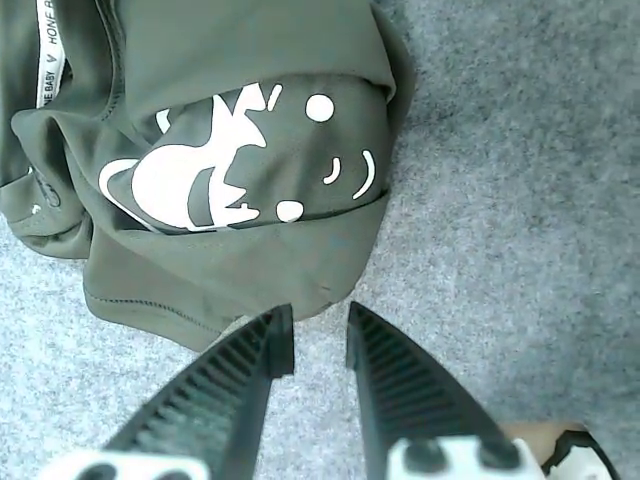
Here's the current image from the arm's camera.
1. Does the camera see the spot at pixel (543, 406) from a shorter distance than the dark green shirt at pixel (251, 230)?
No.
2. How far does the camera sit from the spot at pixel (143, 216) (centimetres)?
About 18.1 cm from the camera.
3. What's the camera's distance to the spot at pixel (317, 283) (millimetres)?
It's about 197 mm away.
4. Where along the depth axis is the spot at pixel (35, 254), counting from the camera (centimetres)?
Its depth is about 24.1 cm.
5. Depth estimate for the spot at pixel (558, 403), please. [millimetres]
Close to 225 mm.
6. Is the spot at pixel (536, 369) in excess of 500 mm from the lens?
No.
